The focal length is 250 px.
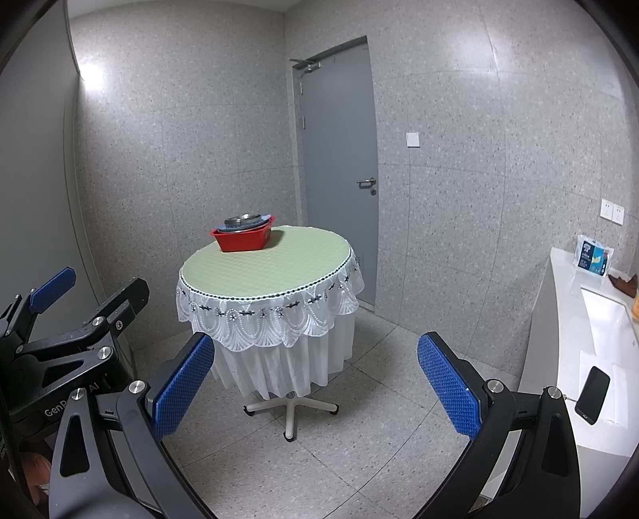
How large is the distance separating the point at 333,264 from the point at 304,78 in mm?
2063

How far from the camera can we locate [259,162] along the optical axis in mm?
2047

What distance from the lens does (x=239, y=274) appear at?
742 mm

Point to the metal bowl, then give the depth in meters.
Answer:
(245, 220), 0.920 meters

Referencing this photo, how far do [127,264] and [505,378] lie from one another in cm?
280.8

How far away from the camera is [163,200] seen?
1.58 meters

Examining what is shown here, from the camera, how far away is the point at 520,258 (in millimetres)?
1028

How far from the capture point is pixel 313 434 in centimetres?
107.4

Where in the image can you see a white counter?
(575,331)

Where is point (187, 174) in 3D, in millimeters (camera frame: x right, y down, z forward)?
(-984, -677, 1654)

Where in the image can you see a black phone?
[594, 395]

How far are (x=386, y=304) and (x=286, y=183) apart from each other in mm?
1438

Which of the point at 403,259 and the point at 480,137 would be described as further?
the point at 403,259

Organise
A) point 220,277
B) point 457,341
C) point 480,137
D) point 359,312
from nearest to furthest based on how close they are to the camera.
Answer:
point 220,277
point 480,137
point 457,341
point 359,312

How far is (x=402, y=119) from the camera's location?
135.3 centimetres

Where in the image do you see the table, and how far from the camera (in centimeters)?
(268, 268), 77.5 centimeters

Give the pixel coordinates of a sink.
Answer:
(605, 315)

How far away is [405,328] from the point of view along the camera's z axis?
1.84 meters

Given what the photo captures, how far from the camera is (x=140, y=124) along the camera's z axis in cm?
126.8

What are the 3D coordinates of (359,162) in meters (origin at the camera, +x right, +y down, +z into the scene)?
(0.344, -0.764, 1.768)

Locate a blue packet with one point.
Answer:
(594, 256)

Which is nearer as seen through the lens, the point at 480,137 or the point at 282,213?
the point at 480,137

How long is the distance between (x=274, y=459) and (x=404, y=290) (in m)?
1.43
